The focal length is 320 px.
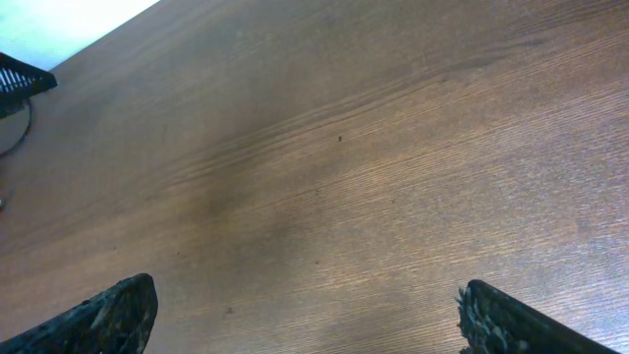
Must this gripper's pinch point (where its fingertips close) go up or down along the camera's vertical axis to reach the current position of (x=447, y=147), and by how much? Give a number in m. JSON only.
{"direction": "up", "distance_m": 0.063}

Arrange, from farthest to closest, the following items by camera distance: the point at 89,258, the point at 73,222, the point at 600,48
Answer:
the point at 73,222, the point at 89,258, the point at 600,48

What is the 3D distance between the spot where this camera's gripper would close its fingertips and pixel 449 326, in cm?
23.1

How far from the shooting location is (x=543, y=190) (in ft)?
0.90

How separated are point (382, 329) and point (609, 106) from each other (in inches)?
11.05

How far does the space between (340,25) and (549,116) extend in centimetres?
26.9

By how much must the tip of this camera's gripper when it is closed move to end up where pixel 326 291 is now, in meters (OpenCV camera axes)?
(0.015, 0.081, 0.224)

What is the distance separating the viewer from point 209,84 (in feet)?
1.60

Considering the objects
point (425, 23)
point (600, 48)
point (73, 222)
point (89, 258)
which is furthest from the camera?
point (73, 222)

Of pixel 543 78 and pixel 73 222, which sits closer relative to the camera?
pixel 543 78

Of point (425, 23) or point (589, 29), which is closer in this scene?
point (589, 29)

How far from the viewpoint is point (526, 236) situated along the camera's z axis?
10.62 inches

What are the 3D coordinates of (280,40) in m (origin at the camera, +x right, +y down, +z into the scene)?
(-0.045, -0.195, 0.460)

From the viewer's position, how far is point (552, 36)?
31.4 cm

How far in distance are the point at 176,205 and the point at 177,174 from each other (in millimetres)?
46

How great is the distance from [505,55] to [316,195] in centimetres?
24.5

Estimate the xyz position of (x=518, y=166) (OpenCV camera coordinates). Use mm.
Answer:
(189, -8, 289)

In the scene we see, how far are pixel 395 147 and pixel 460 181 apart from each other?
0.07 meters

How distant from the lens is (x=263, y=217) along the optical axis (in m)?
0.37

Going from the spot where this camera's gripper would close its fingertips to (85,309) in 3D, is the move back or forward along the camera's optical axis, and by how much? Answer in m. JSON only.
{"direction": "back", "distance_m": 0.026}

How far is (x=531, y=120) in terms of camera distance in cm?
29.7

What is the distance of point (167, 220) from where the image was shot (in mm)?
431

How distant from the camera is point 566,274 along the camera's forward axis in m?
0.25

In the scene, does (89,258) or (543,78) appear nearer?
(543,78)

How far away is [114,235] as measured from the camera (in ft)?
1.52

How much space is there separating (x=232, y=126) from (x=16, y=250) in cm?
45.9

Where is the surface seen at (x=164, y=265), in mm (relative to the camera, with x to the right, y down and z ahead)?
(-189, 116, 408)
